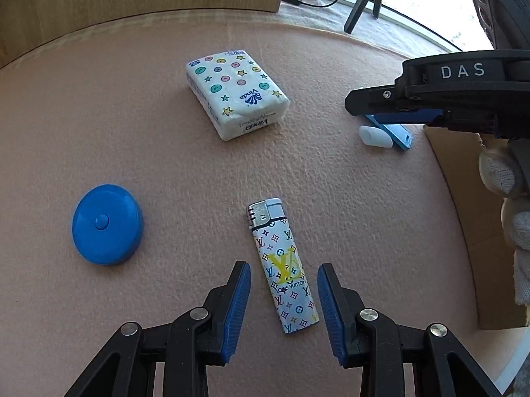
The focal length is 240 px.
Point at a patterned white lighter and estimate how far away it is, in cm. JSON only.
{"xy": [283, 266], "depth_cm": 13.4}
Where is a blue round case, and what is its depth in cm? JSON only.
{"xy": [107, 224], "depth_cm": 11.1}
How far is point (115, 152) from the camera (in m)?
0.139
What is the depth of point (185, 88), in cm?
17.2
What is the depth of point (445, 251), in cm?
18.6
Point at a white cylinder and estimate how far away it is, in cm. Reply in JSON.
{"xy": [375, 136], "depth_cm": 19.3}
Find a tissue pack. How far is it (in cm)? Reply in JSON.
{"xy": [236, 93], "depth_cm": 14.8}
